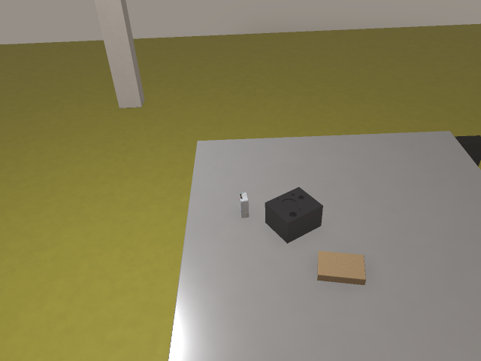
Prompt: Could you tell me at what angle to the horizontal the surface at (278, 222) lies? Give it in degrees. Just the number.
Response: 90

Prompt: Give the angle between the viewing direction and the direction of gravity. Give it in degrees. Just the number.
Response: 53

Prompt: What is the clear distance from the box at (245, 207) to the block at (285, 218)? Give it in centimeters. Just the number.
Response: 5

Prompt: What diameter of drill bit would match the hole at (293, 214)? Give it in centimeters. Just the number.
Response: 2

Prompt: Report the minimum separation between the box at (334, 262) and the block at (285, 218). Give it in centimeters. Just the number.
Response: 8

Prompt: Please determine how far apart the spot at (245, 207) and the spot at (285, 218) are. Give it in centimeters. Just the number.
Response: 14

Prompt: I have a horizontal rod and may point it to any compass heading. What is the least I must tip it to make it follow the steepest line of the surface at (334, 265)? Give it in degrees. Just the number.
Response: 0

